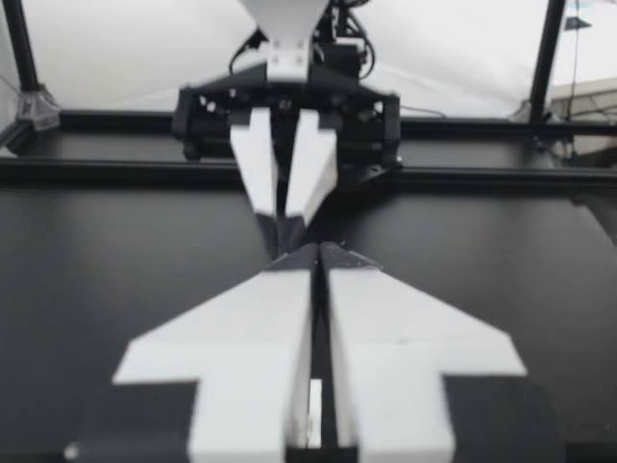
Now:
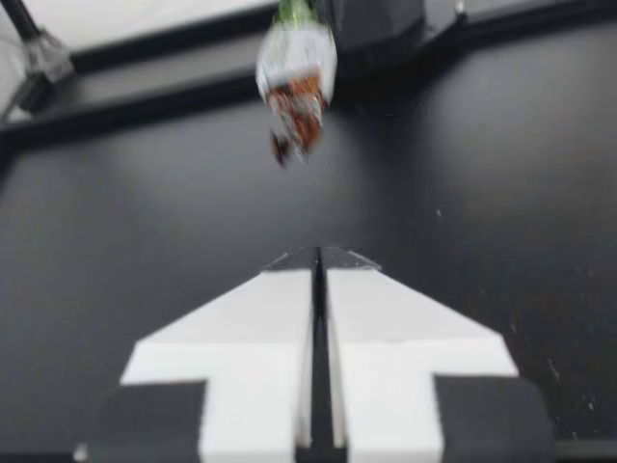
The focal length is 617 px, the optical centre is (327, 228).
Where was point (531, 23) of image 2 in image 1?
[449, 185]
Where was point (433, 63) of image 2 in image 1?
[370, 196]
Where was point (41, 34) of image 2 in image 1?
[40, 89]
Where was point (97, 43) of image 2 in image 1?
[86, 109]
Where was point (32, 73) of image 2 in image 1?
[21, 120]
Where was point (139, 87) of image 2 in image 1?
[119, 155]
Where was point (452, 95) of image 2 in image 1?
[380, 224]
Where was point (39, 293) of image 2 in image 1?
[3, 307]
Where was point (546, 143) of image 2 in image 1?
[443, 275]
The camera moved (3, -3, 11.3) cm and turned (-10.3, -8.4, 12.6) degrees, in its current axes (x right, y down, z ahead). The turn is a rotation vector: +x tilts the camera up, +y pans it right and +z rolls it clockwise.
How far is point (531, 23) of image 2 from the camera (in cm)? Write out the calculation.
Same point in image 1: (449, 185)
Lens distortion: small
With the camera's turn undone = (449, 185) rotated by (10.3, 8.4, -12.6) degrees = (526, 29)
Shift in y = 29 − 23 = 6 px, too small to triangulate
Estimated depth ≈ 59.3 cm
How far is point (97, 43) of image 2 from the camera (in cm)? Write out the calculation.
Same point in image 1: (86, 109)
Lens distortion: small
With the camera's turn undone = (86, 109) rotated by (10.3, 8.4, -12.6) degrees = (145, 45)
Shift in x = 145 − 97 = 48 px
Pixels from centre = 145 − 327 = -182 px
Depth = (focal length × move right − pixels from centre × move ahead) / shift = (617 × 3 − (-182) × 11.3) / 48 = (1851 − (-2056.6)) / 48 = 3907.6 / 48 = 81.4 cm
